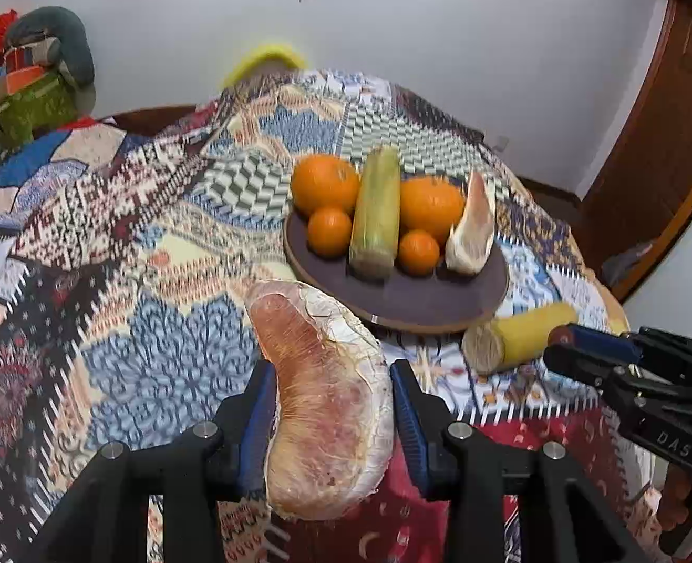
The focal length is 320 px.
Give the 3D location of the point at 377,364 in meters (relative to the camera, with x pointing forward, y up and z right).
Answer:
(0.114, -0.030, 0.011)

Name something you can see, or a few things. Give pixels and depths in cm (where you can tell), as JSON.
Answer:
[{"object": "big peeled pomelo wedge", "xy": [329, 405], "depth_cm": 10.5}, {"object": "round table", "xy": [124, 274], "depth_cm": 17.7}, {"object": "wooden door", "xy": [660, 158]}]

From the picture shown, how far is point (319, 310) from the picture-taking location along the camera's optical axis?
0.416 ft

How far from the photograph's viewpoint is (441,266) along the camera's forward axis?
272 mm

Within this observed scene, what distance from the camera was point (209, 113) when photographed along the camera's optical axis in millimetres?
500

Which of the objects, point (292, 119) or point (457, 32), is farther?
point (457, 32)

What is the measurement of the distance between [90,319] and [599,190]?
8.113 ft

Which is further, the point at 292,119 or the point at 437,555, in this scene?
the point at 292,119

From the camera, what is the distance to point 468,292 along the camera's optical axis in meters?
0.249

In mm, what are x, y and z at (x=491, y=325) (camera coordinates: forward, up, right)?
(194, -29, 95)

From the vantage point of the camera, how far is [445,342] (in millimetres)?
220

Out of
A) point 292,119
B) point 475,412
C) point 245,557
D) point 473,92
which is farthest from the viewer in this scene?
point 473,92

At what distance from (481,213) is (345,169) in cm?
12.5

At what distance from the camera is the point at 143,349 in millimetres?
157

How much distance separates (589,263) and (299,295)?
198.4cm

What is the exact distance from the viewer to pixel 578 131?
1.481m

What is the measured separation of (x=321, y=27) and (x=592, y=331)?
143.2cm

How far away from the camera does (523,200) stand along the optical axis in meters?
0.446
